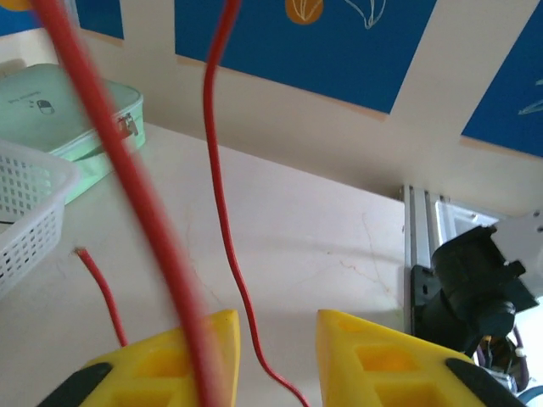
What distance is the surface at (45, 313) from the camera at?
A. 22.8 cm
B. 35.1 cm
B. 35.1 cm
Who is nearer to the camera, the surface at (390, 256) or the surface at (194, 19)?
A. the surface at (194, 19)
B. the surface at (390, 256)
B. the surface at (390, 256)
Please determine how far apart the surface at (390, 256) and the surface at (194, 19) are.
A. 133.5 cm
B. 32.5 cm
C. 83.3 cm
D. 52.0 cm
D. 52.0 cm
Let me know how far beyond the surface at (63, 320) the surface at (450, 42) sits along the viewing direction.
A. 14.3 cm
B. 7.2 cm
A. 14.3 cm
Can you tell how far the surface at (31, 200) is from the camera?
A. 40.9 cm
B. 67.8 cm
A. 40.9 cm
The surface at (318, 263) is how far from the camera?
A. 46.6 cm
B. 75.6 cm
A. 46.6 cm
